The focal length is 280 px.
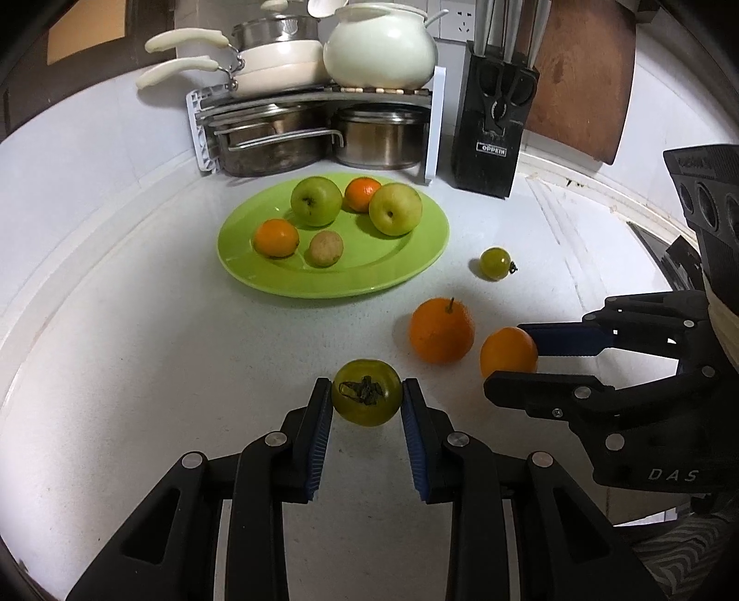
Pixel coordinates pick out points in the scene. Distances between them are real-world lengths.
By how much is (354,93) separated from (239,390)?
13.78 inches

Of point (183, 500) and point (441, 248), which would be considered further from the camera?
point (441, 248)

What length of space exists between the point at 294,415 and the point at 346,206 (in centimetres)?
25.6

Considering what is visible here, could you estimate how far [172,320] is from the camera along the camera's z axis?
19.6 cm

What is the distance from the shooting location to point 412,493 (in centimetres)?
12.3

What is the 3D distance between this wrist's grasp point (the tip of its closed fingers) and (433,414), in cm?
4.3

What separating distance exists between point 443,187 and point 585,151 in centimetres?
33.3

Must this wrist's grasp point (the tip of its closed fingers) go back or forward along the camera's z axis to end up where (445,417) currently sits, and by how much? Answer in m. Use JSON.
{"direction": "back", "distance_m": 0.038}

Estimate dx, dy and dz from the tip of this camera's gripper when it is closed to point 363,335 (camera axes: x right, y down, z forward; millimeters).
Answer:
(-2, -20, 60)

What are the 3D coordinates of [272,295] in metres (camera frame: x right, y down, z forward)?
(-0.074, -0.014, 0.215)

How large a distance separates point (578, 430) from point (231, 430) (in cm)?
17.2

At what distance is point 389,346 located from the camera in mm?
186

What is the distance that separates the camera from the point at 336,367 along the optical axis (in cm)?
17.4

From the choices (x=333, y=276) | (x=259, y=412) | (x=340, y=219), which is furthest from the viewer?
(x=340, y=219)

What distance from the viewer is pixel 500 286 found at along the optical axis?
0.227 metres

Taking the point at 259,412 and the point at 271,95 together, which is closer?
the point at 259,412

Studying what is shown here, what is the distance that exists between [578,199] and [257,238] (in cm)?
56.1

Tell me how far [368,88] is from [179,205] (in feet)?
1.049

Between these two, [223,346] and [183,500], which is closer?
[183,500]

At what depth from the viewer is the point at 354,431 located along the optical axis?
0.481 feet

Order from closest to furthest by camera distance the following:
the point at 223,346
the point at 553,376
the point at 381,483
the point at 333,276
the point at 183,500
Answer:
the point at 183,500 → the point at 553,376 → the point at 381,483 → the point at 223,346 → the point at 333,276

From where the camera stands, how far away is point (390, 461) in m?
0.136

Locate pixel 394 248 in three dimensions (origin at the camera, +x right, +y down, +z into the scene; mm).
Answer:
(24, -58, 247)

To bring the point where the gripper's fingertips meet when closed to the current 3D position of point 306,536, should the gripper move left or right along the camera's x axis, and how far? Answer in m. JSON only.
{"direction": "left", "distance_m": 0.029}

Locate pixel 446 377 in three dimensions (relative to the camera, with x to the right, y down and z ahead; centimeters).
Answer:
(5.0, 3.9, 17.0)

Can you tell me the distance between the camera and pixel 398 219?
236 millimetres

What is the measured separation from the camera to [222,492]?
0.063m
